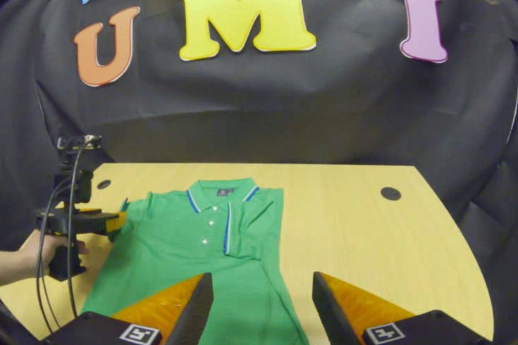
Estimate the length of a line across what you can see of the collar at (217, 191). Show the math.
Actual span ≈ 16.8 cm
Edges: (189, 198), (255, 183)
Span in pixels = √((255 - 189)² + (198 - 183)²) = 68 px
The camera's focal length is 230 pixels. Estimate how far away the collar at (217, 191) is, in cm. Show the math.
Distance from the camera = focal length × actual span / span in pixels = 230 × 16.8 / 68 = 56.8 cm
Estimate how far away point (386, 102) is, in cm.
48.4
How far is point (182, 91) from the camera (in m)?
0.546
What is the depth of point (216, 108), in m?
0.568
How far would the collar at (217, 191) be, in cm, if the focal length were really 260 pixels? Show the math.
Distance from the camera = focal length × actual span / span in pixels = 260 × 16.8 / 68 = 64.2 cm
